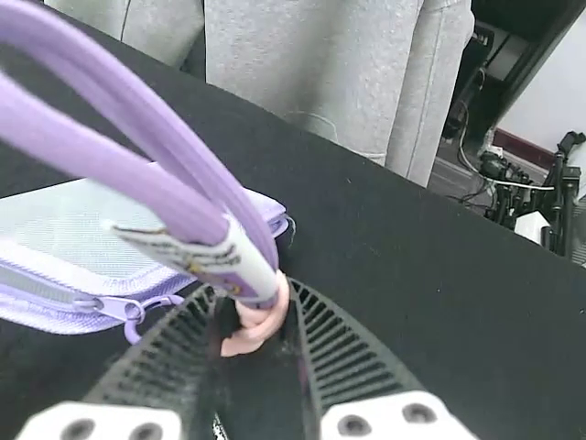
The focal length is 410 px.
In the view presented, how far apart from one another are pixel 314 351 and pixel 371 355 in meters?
0.013

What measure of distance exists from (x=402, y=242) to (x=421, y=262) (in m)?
0.023

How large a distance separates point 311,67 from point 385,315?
0.391 m

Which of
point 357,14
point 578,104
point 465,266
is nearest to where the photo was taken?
point 465,266

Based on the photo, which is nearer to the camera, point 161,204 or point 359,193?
point 161,204

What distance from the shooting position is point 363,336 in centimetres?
9.8

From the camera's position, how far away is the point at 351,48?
1.773ft

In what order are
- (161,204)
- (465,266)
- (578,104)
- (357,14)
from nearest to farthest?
(161,204) → (465,266) → (357,14) → (578,104)

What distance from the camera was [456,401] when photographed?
29.2 cm

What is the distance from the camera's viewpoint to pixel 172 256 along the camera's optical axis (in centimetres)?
9.0

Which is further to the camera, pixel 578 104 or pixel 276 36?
pixel 578 104

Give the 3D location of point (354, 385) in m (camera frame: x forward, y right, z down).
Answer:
(0.085, 0.014, 0.034)

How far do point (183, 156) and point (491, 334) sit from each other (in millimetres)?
315

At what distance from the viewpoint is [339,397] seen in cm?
8.2

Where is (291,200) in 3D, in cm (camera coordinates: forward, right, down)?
(36.8, 0.3, -1.4)

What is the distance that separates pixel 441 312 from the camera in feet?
1.083

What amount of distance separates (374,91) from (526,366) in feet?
1.212

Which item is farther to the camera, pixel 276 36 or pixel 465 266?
pixel 276 36

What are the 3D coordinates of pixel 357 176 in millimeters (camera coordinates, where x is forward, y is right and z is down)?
(395, 66, -37)

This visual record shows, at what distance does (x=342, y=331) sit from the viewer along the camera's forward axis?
100mm

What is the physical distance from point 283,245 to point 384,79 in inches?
12.05

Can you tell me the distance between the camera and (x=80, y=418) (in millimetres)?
72

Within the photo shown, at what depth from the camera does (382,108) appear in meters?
0.561
